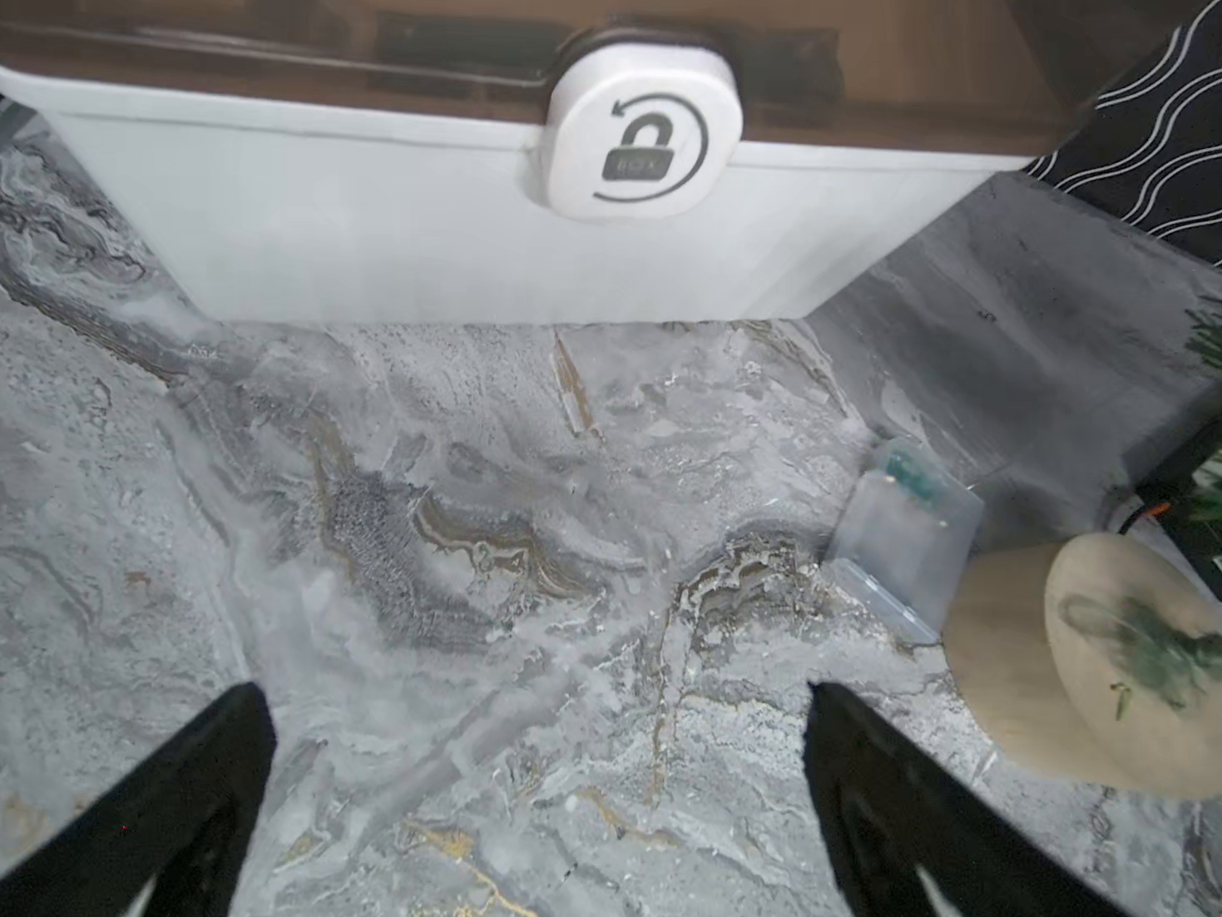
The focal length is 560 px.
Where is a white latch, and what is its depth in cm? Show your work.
Position in the image: (644, 113)
Edge pixels: (546, 131), (740, 131)
Apparent span = 740 - 546 = 194 px
Actual span ~ 5.0 cm
Distance = focal length * actual span / apparent span = 560 * 5.0 / 194 = 14.4 cm
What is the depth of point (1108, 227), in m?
0.401
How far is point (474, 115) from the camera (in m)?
0.144
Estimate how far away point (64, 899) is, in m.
0.058
